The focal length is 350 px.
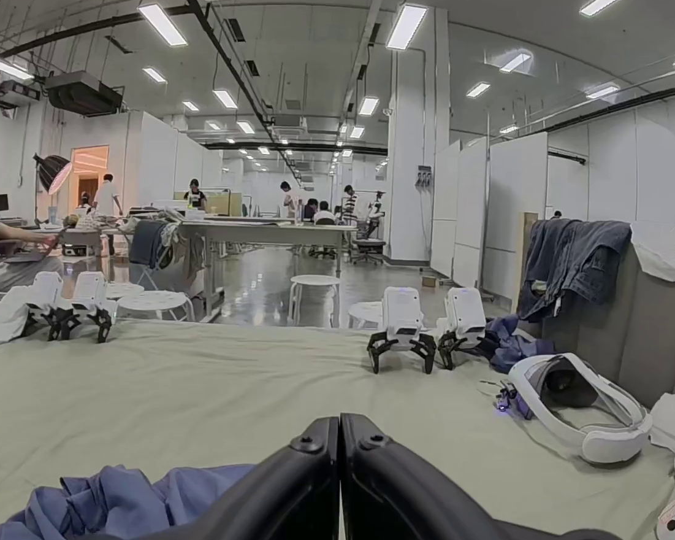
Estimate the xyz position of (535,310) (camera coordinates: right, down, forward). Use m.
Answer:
(0.531, 0.109, 0.835)

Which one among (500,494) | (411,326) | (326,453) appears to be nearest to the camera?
(326,453)

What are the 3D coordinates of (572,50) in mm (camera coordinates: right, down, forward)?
(5114, -4805, 5468)

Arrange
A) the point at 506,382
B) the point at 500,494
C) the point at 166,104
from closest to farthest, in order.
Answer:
the point at 500,494 → the point at 506,382 → the point at 166,104

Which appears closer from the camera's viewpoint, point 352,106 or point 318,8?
point 318,8

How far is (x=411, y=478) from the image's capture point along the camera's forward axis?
0.221 feet

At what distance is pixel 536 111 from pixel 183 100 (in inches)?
323.36

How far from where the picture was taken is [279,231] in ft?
7.492

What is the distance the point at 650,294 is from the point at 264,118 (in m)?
8.042

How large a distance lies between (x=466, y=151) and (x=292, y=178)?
4202 mm

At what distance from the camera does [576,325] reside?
729 millimetres

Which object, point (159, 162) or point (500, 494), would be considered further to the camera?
point (159, 162)

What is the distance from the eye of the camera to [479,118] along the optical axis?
6.807 m

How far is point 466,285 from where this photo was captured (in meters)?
3.965

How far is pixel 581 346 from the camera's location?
709 mm

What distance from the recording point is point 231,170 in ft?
24.006

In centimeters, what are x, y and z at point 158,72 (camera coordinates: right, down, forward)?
(-397.4, -432.5, 624.4)

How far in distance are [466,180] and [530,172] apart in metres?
1.097

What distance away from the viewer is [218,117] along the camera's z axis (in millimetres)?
7229

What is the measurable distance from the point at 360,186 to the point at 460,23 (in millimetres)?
4120

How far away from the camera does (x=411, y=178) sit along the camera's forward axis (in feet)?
19.434

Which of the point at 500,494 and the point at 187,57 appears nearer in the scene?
the point at 500,494

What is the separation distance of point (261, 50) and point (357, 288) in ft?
18.692
